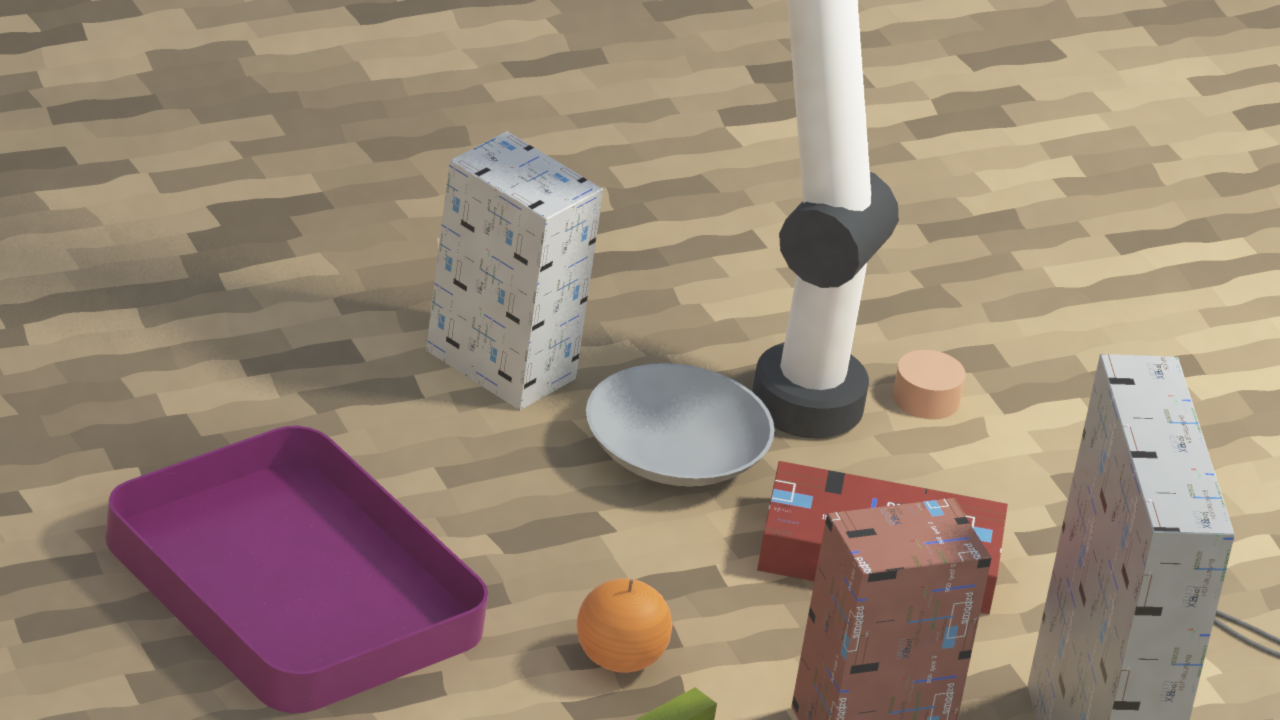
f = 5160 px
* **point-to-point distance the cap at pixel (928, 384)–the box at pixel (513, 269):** 1.1 ft.
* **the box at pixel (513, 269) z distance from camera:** 12.4 ft.
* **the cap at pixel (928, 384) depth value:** 12.8 ft.
